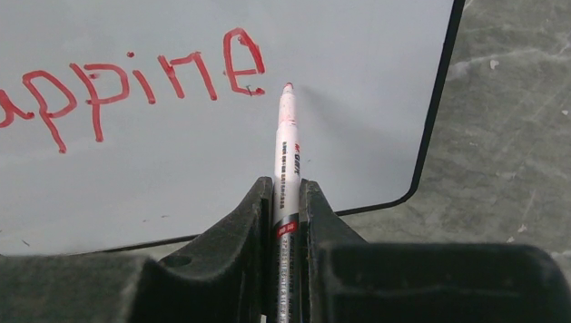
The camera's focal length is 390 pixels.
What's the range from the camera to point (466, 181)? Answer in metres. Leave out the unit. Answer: 0.326
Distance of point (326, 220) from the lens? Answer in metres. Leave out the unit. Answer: 0.104
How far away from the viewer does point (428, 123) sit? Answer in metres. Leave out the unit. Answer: 0.232
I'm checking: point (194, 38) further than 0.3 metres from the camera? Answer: no
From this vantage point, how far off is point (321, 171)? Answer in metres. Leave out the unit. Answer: 0.247
